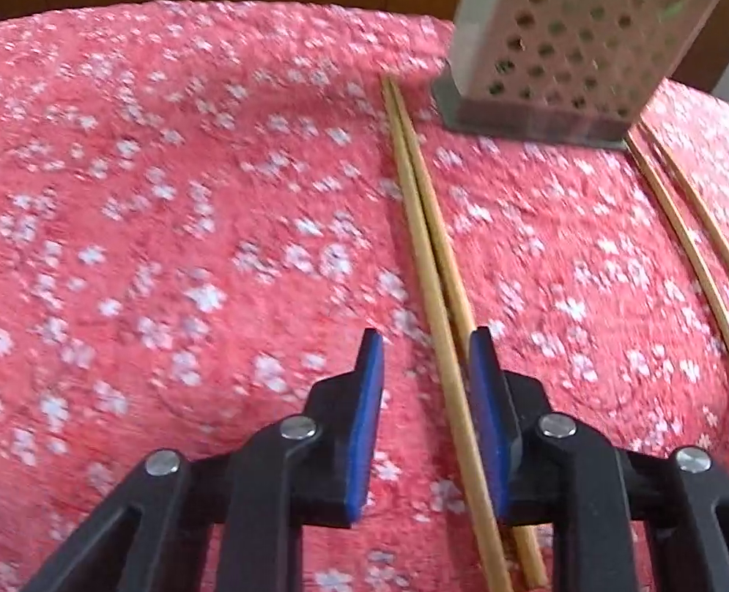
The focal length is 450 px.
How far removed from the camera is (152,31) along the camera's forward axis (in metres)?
0.26

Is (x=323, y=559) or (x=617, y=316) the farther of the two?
(x=617, y=316)

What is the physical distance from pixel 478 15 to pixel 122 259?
0.20 m

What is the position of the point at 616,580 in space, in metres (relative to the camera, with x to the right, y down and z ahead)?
(0.031, 0.040, 0.044)

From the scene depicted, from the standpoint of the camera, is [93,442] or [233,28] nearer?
[93,442]

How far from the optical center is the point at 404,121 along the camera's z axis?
0.23m

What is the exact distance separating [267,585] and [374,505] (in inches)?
3.41

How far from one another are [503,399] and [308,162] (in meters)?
0.16

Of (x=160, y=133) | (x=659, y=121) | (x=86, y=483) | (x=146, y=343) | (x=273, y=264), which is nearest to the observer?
(x=86, y=483)

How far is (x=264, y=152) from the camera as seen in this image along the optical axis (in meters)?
0.21

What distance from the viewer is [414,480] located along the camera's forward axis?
137 mm

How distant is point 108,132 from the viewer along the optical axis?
0.659 ft

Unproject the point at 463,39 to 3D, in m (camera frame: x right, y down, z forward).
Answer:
(0.050, -0.136, 0.207)

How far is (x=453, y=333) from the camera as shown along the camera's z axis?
16.8 cm

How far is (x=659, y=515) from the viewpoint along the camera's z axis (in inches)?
2.46

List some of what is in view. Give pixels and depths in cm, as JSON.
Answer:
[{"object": "pink floral cloth", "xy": [100, 231], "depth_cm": 16.9}, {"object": "perforated beige utensil holder", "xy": [584, 47], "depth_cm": 18.6}]

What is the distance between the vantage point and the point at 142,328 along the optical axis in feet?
0.50

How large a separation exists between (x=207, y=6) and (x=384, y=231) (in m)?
0.25
